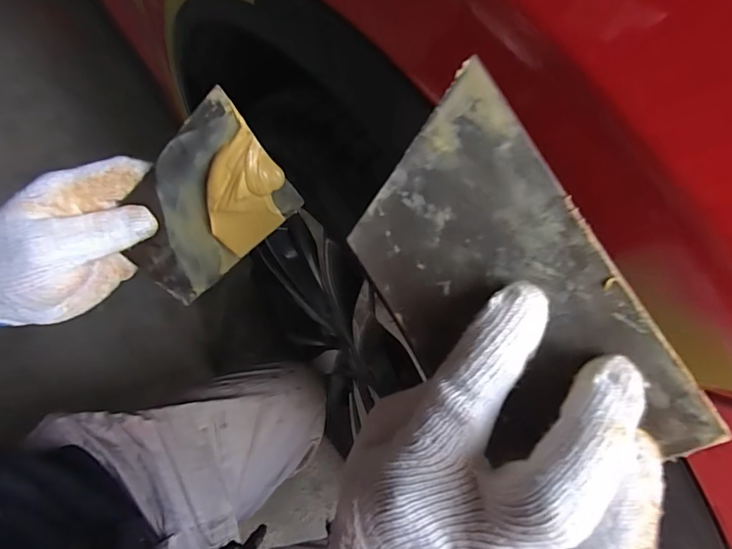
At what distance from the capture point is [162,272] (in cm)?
30.8

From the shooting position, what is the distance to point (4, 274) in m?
0.252

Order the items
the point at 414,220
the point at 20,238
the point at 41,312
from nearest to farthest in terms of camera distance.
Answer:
the point at 414,220 → the point at 20,238 → the point at 41,312

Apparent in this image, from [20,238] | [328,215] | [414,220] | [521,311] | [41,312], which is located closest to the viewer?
[521,311]

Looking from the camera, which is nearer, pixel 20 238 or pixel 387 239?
pixel 387 239

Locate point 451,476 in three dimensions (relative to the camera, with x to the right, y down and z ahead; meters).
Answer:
(0.029, 0.068, 0.154)

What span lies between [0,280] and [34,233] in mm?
33

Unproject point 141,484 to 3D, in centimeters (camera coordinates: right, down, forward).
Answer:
(-25.0, 23.4, 50.6)

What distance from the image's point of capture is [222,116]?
241 millimetres

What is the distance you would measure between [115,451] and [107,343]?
22.27 inches

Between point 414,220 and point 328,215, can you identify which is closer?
point 414,220

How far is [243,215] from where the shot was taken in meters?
0.266

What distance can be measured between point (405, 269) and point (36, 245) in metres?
0.211

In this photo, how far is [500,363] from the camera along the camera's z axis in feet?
0.483

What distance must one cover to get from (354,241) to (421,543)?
11.0cm

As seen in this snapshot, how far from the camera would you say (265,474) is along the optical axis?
24.55 inches

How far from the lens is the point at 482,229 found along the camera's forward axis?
0.519ft

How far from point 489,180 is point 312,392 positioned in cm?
60.6

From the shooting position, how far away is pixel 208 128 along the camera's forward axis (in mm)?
246

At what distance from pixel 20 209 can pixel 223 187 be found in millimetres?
118

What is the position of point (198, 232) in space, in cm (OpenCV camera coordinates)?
(-10.4, -2.6, 28.5)

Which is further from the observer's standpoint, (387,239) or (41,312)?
(41,312)

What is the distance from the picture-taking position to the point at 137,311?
1069mm
